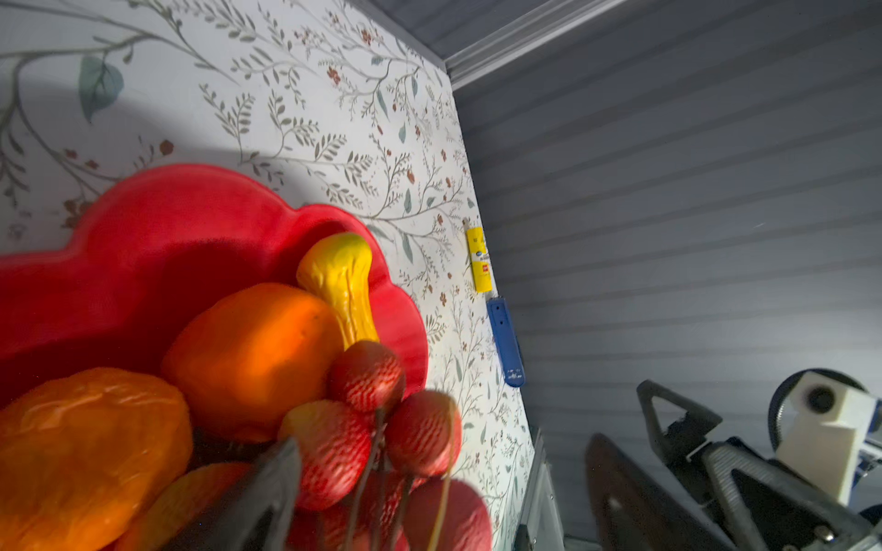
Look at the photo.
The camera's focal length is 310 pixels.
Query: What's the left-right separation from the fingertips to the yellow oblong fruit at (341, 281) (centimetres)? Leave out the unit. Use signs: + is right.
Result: -5.7
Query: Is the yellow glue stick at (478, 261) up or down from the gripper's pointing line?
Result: down
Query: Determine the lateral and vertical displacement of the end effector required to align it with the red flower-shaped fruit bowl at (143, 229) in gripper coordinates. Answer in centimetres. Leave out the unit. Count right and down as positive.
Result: -11.5, -4.9
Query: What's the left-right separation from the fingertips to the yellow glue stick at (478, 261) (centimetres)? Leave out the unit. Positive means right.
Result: 6.6
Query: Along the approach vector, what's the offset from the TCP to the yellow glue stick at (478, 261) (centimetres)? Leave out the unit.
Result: 38.7
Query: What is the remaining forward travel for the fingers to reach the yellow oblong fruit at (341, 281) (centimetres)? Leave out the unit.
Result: 10.2
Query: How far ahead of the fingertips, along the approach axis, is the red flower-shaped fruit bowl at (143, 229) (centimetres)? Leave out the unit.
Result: 5.5
